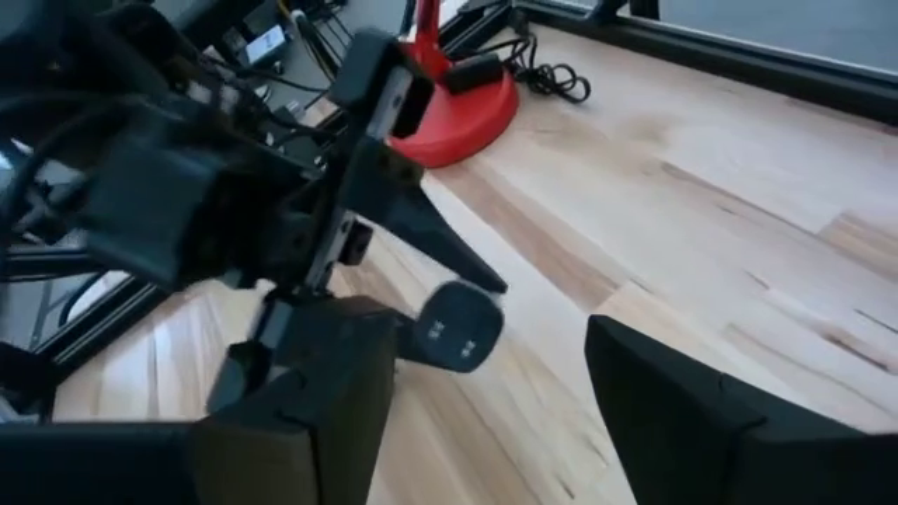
the adapter at (456, 326)_width - 0.03 m
the adapter at (456, 326) depth - 0.17 m
